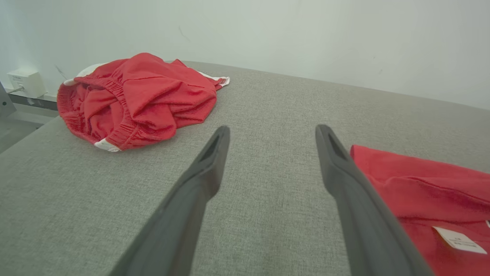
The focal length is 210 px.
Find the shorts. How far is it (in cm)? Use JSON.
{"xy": [137, 99], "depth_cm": 23.1}
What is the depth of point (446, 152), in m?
0.281
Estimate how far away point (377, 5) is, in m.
0.520
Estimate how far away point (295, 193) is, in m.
0.208
